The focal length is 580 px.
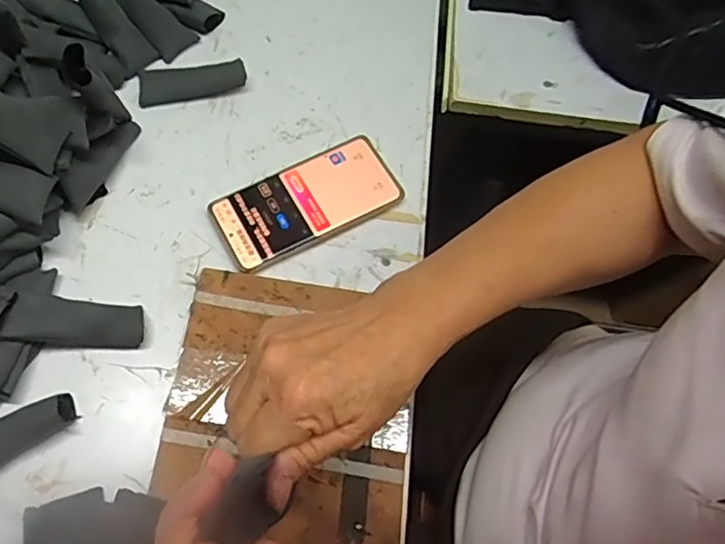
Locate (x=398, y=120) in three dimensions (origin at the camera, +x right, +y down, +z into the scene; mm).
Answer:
(30, -146, 565)

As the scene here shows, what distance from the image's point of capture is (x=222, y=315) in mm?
455

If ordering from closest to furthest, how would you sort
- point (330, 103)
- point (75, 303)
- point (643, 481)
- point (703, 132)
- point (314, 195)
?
point (643, 481) → point (703, 132) → point (75, 303) → point (314, 195) → point (330, 103)

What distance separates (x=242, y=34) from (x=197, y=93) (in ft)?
0.280

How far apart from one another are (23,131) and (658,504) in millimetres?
451

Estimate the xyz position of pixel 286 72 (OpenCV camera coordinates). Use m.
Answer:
(-0.079, -0.201, 0.573)

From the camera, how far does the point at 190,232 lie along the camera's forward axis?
491 millimetres

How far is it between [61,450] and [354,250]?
0.281 m

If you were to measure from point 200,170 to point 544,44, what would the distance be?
376mm

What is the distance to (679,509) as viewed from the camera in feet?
0.882

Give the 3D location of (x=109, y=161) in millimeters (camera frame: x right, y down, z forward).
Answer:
(-229, -99, 492)

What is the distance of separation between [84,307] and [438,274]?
11.10 inches

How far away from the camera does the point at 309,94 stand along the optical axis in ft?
1.856

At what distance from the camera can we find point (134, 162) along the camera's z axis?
510 mm

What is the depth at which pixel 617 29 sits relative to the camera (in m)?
0.601

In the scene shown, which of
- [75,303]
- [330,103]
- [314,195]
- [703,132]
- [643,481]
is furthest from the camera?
[330,103]

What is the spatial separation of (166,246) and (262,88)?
193 mm

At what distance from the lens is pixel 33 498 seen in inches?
15.49

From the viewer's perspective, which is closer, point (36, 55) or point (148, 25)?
point (36, 55)

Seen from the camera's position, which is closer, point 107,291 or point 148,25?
point 107,291

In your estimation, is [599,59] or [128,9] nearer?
[128,9]

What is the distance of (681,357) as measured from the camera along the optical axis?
0.309 m

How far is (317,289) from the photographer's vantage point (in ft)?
1.555
